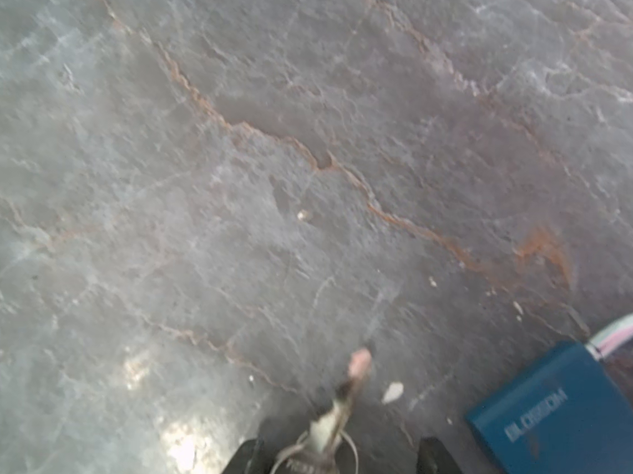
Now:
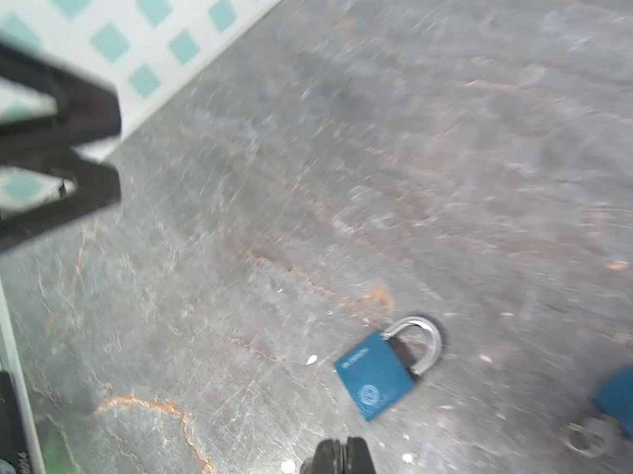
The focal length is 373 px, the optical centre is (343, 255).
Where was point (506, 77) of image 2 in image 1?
out of view
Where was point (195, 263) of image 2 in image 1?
[46, 114]
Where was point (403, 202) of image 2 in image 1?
[589, 41]
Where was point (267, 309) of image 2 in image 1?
[270, 261]
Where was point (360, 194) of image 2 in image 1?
[493, 5]
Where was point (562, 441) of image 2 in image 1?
out of view
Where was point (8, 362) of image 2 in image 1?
out of view
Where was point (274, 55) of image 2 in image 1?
out of view
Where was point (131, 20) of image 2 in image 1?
out of view
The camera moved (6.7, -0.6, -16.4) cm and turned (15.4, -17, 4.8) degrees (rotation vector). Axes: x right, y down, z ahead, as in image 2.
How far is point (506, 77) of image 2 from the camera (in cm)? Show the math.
Match in image 1: out of view, so can't triangulate
Estimated depth ≈ 28.5 cm
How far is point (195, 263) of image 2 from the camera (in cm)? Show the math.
Match in image 1: (46, 114)
Lens distortion: small, but non-square pixels can throw off triangulation
Estimated depth ≈ 30.2 cm
